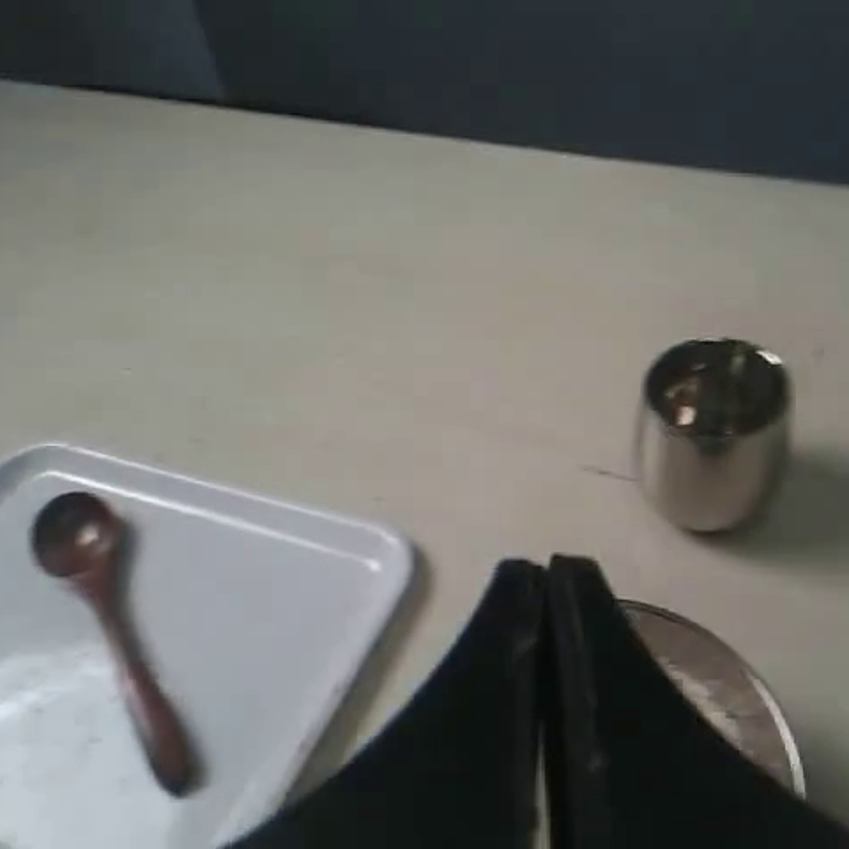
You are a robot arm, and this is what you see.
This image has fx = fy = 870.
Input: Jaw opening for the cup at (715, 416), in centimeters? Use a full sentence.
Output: The breadth of the cup at (715, 416) is about 6.8 cm.
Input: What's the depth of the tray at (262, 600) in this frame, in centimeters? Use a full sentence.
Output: From the viewpoint of this photo, the tray at (262, 600) is 41.6 cm away.
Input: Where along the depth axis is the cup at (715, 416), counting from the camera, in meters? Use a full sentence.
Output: The cup at (715, 416) lies at roughly 0.410 m from the camera.
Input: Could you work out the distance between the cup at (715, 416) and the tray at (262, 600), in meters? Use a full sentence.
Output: The distance of the cup at (715, 416) from the tray at (262, 600) is about 0.231 m.
